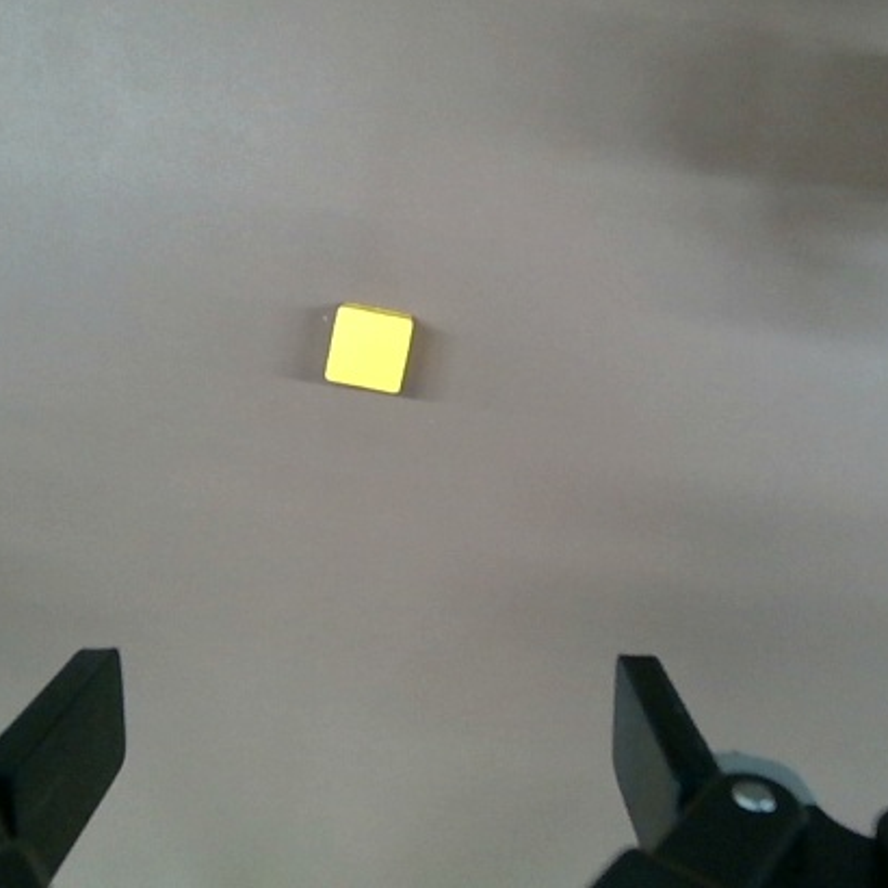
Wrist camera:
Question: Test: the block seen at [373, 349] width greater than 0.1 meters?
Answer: no

